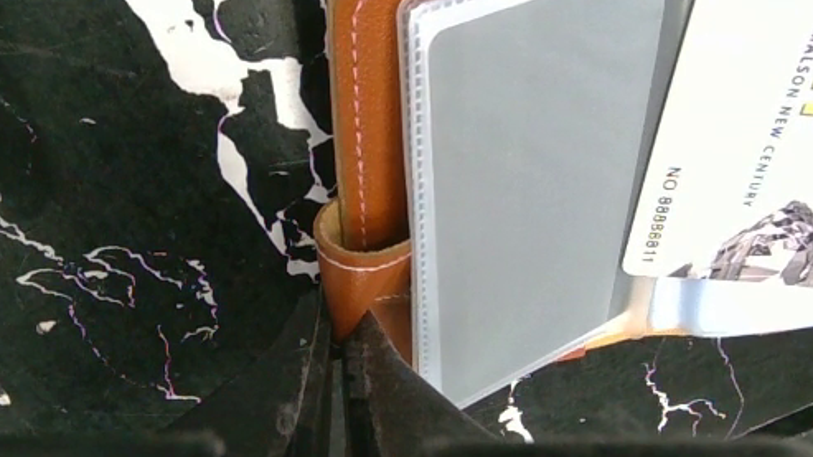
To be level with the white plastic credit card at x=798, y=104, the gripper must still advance 1.8 cm.
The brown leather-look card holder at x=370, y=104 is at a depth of 11.0 cm.
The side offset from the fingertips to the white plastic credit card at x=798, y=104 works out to 8.5 cm to the right.
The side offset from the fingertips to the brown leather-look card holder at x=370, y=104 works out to 0.6 cm to the right.
